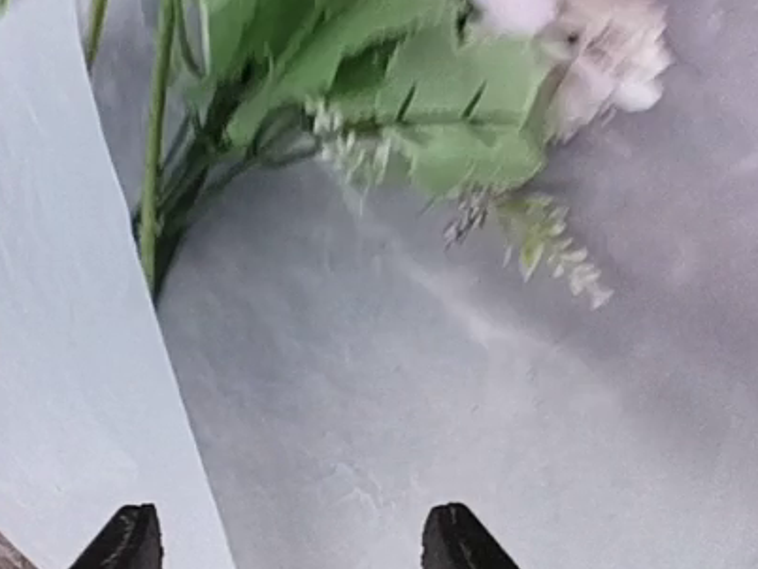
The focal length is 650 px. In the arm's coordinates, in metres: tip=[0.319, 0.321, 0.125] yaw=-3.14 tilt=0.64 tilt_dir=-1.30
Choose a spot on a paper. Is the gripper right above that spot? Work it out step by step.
Paper: at (681, 453)
Going straight down, the gripper lands at: (359, 429)
Offset right in the image ~ 0.105 m
Offset up in the image ~ -0.013 m
Image right, in the arm's axes = (cos(yaw), sin(yaw)) = (cos(-3.14), sin(-3.14)) = (-1.000, -0.002)
Image up, in the arm's axes = (-sin(yaw), cos(yaw)) = (0.002, -1.000)
Move = offset right * image right + offset up * image up = 0.105 * (-1.000, -0.002) + (-0.013) * (0.002, -1.000) = (-0.105, 0.013) m
Goal = tip + move = (0.319, 0.321) + (-0.105, 0.013) = (0.214, 0.334) m
Distance to move = sqrt((-0.105)**2 + 0.013**2) = 0.106 m
Lined up (within 0.02 m)? 0.106 >= 0.02, so no
